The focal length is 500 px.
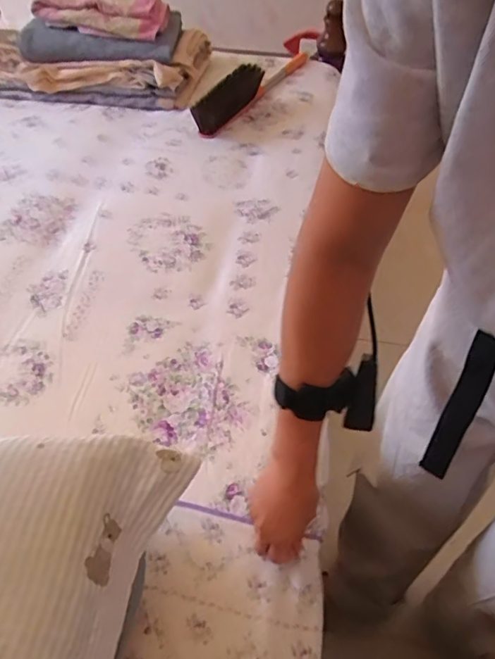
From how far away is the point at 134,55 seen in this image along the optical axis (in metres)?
1.260

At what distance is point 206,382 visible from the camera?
727 mm

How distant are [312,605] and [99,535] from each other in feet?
0.864

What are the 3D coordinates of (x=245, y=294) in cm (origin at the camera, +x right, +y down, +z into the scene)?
(-0.3, -6.0, 85.5)

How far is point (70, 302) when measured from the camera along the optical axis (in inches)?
33.47

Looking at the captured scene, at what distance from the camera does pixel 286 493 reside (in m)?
0.487

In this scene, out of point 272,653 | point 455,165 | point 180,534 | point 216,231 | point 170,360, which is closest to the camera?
point 455,165

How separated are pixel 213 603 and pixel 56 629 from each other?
21.9 centimetres

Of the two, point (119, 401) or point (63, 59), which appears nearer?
point (119, 401)

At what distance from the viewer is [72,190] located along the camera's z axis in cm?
107.9

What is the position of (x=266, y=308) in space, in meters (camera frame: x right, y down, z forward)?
(0.032, -0.036, 0.832)

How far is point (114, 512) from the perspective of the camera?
0.404 metres

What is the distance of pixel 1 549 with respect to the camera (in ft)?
1.135

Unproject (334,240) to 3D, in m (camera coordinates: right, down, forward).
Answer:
(0.066, -0.068, 0.376)

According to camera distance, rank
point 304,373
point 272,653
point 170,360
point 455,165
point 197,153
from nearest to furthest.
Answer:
point 455,165 → point 304,373 → point 272,653 → point 170,360 → point 197,153

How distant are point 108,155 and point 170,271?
0.444 metres

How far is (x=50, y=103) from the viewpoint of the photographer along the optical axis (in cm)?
132.0

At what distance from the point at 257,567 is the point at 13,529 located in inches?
11.00

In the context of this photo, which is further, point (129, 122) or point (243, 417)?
point (129, 122)

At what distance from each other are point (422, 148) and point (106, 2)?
4.216 ft

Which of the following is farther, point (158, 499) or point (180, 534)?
point (180, 534)

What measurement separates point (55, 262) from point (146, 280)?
17.8cm

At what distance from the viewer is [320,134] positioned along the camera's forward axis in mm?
1218
